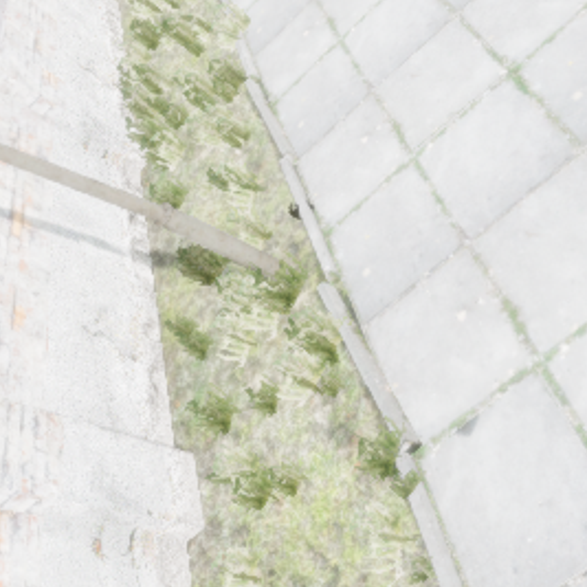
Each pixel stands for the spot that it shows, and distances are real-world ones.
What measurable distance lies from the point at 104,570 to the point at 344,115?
3.94 meters

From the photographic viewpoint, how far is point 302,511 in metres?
5.09

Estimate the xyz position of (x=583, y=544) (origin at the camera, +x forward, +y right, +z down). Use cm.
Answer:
(373, 144, 119)

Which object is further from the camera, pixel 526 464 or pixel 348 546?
pixel 348 546

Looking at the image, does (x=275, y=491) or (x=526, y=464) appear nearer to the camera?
(x=526, y=464)

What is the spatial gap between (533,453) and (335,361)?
5.34 ft

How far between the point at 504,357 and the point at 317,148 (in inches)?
111

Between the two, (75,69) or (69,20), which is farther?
(69,20)

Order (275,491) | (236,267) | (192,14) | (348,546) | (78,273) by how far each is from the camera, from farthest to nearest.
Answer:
1. (192,14)
2. (78,273)
3. (236,267)
4. (275,491)
5. (348,546)

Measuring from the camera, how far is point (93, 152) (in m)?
8.05

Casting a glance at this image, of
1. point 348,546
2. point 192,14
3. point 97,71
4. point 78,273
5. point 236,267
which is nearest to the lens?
point 348,546

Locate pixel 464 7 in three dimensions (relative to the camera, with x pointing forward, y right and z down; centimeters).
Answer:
(566, 149, -248)

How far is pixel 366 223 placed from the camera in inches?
220

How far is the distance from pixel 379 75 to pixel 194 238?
7.56 feet

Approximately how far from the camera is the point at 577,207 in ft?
14.3

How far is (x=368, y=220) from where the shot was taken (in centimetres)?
559

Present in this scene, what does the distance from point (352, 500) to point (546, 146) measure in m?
2.65

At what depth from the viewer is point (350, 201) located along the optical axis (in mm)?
5815

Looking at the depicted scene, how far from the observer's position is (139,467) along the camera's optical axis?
5538 mm

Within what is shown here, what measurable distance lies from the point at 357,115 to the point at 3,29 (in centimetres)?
490

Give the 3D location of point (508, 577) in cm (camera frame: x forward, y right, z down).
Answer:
(397, 113, 141)

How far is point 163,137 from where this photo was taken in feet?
25.7

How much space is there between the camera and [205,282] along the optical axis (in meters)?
6.66
